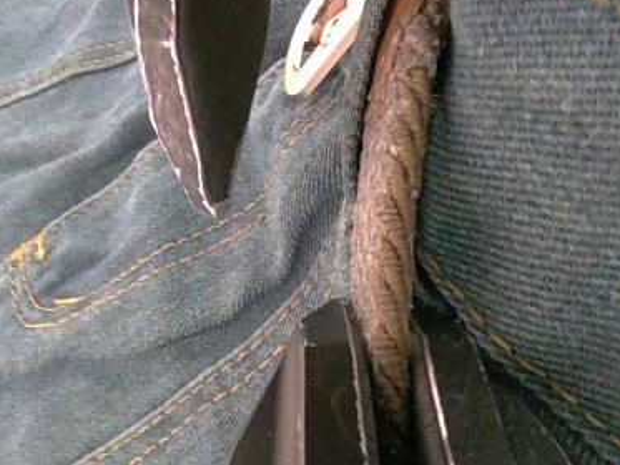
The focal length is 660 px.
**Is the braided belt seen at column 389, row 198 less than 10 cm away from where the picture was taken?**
yes

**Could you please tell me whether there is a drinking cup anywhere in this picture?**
No, there is no drinking cup in view.

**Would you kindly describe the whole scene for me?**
This is a close-up of blue denim with yellowish-orange stitching, with a brown braided strap running down across it. Dark gripper fingers reach in from the top and bottom, with the lower ones on either side of the strap. Part of a pale, shiny, frame-like piece shows near the top.

